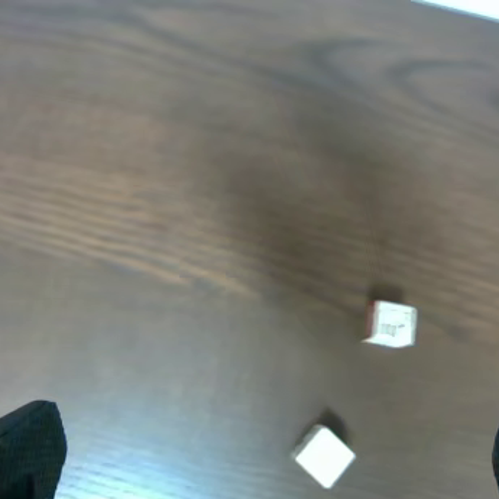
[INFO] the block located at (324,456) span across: 0.035m
